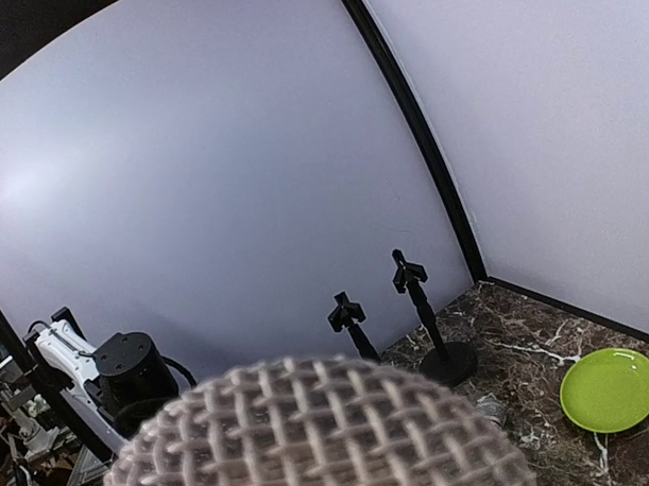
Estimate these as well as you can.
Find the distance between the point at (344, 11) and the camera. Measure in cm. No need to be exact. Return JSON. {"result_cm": 68}
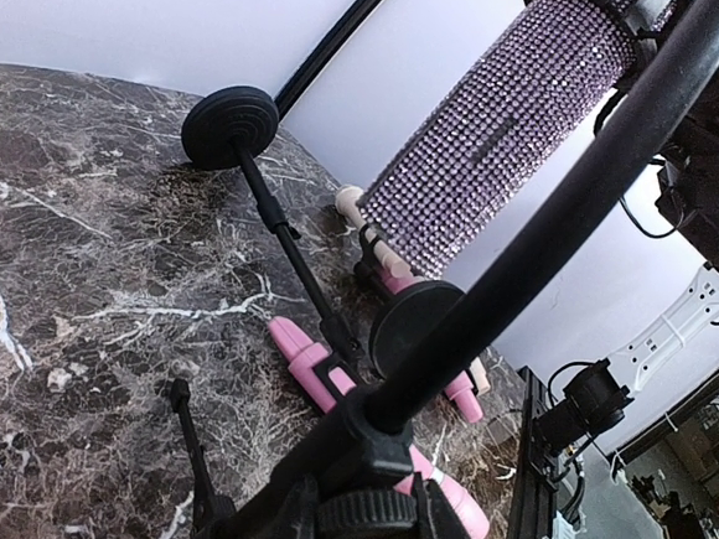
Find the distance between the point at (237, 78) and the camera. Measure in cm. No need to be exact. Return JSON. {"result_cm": 70}
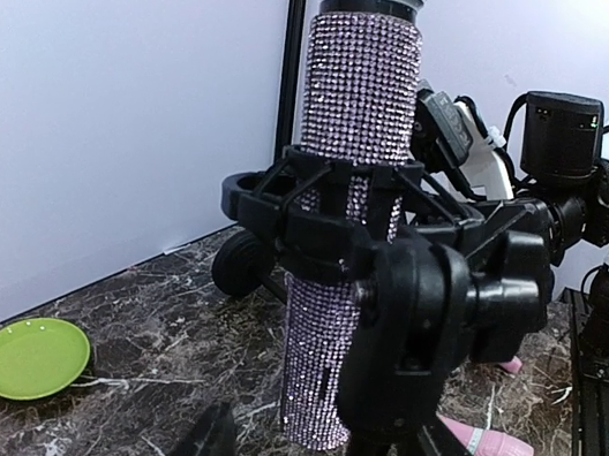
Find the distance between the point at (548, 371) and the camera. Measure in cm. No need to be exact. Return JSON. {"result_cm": 47}
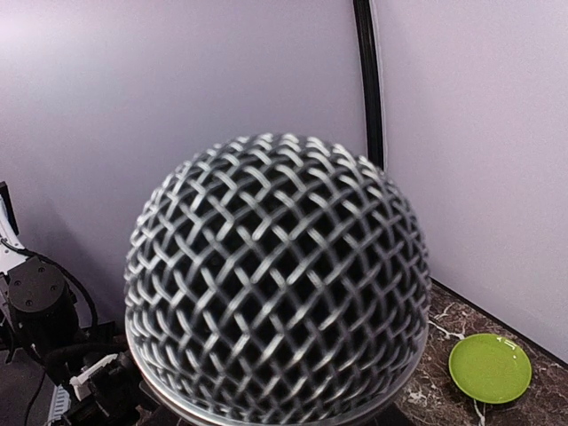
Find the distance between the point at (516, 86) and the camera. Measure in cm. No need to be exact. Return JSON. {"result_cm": 36}
